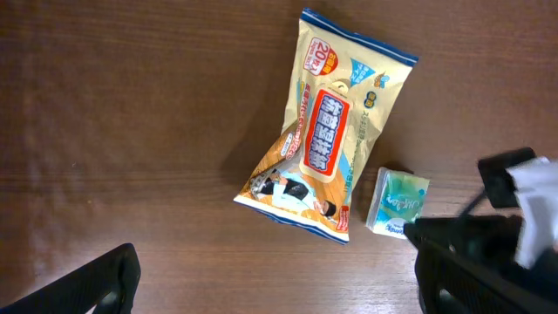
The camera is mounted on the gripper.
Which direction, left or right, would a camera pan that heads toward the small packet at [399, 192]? Right
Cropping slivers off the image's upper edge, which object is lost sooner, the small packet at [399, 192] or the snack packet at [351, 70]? The snack packet
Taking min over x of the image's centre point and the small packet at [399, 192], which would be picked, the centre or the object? The centre
